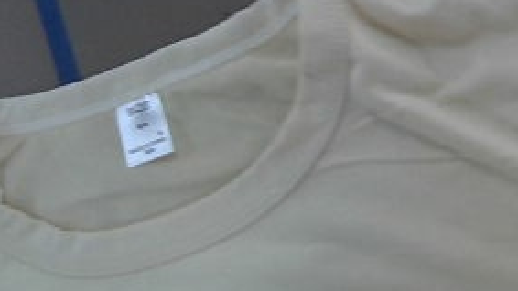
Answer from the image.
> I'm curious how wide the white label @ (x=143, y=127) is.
about 2.0 cm
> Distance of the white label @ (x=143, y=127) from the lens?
about 34.1 cm
